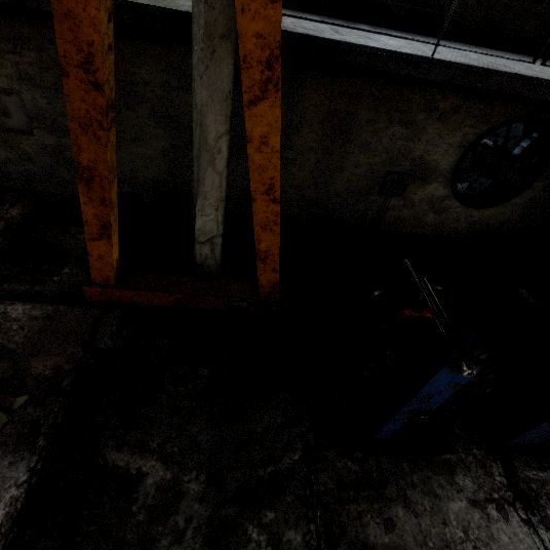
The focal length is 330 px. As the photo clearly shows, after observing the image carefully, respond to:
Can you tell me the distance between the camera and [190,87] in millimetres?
6471

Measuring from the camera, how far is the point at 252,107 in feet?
9.66

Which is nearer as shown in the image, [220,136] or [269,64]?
[269,64]

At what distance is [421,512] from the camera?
4.09 meters

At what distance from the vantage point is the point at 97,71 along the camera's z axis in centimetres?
267

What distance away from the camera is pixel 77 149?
321 cm

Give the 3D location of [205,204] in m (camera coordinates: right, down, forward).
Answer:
(-1.02, -1.02, 4.81)

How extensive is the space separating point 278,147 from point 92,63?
1.66m

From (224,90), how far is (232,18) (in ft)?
2.13

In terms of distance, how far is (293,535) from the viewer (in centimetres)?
367

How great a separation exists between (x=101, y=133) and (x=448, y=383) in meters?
4.24

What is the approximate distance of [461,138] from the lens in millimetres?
7484

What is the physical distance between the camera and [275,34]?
252 centimetres

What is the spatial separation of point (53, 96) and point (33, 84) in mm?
357

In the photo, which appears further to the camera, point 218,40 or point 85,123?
point 218,40

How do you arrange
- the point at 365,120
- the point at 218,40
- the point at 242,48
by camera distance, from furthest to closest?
the point at 365,120
the point at 218,40
the point at 242,48

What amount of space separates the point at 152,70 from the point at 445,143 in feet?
20.5

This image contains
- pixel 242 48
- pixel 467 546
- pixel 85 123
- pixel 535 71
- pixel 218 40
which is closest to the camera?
pixel 242 48

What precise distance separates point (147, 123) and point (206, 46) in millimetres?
3870

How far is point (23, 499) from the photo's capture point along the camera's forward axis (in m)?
3.44

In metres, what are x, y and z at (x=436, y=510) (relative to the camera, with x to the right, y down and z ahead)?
(2.06, 3.03, 4.15)

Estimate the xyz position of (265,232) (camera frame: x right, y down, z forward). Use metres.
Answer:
(-0.14, -0.54, 4.21)

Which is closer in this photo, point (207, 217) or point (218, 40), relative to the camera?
point (218, 40)
